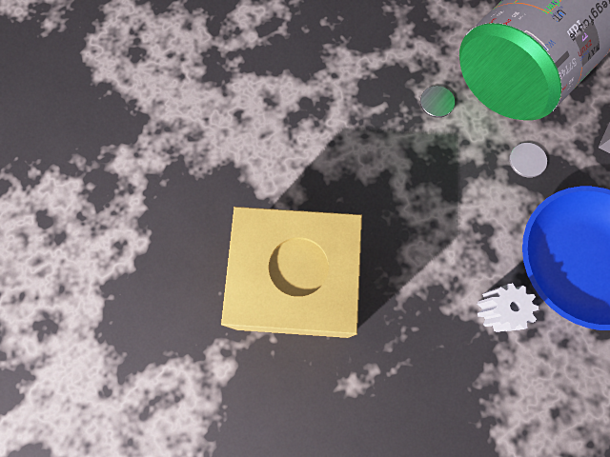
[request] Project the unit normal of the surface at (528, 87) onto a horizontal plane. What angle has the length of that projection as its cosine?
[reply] 0°
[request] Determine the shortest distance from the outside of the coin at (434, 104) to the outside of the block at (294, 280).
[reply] 3.8 inches
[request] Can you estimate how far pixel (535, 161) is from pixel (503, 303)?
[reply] 3.9 inches
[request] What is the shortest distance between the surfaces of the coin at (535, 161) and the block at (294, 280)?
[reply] 4.3 inches
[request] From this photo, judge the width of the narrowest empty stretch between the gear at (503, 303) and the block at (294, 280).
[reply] 2.9 inches
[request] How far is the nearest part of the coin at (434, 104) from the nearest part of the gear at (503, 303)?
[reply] 4.4 inches
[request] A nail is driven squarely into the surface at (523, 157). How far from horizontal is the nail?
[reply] 90°
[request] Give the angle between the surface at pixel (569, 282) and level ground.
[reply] 0°
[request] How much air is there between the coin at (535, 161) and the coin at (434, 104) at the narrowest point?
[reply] 1.8 inches
